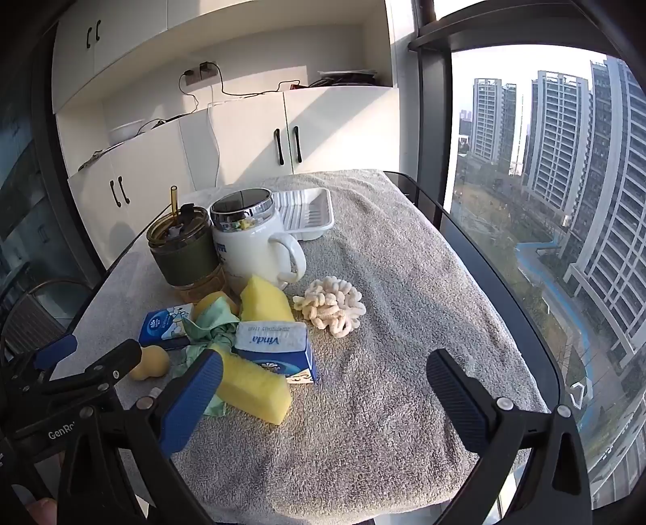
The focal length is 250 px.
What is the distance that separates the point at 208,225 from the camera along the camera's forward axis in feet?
0.886

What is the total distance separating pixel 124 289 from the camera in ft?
1.135

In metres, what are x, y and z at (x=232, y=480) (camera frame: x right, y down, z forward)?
(-0.075, 0.164, 0.143)

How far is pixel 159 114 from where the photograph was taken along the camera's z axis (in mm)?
867

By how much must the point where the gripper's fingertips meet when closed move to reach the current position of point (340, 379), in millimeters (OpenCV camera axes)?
(14, 55, 86)

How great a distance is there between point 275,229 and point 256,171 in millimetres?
642

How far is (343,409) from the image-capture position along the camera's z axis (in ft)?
0.633

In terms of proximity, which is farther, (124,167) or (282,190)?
(124,167)

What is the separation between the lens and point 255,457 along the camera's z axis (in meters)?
0.161

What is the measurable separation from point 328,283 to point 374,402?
13.4 cm

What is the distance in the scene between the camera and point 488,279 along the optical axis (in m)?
0.306

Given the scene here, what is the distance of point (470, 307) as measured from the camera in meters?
0.265

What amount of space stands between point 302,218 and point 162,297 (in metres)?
0.291

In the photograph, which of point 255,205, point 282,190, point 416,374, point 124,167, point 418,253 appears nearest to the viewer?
point 416,374

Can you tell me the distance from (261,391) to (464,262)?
334mm

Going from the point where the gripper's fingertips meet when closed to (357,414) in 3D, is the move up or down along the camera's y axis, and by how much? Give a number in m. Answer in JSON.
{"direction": "down", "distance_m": 0.078}

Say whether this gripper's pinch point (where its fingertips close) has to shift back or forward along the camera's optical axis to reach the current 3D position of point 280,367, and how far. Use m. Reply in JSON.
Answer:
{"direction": "forward", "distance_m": 0.051}

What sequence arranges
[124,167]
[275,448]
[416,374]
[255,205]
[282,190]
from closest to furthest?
[275,448] → [416,374] → [255,205] → [282,190] → [124,167]

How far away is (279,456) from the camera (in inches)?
6.36

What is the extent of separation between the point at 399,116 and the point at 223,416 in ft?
2.984

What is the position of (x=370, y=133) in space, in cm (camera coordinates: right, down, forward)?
(15.5, -49.6, 72.2)

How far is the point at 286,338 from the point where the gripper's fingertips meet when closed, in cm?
4.8

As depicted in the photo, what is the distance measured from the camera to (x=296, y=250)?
10.23 inches

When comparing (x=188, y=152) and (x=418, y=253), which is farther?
(x=188, y=152)

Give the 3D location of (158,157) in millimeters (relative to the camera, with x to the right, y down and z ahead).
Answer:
(-627, -465, 695)

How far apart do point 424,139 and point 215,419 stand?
88.6cm

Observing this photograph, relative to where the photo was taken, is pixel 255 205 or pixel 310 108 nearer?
pixel 255 205
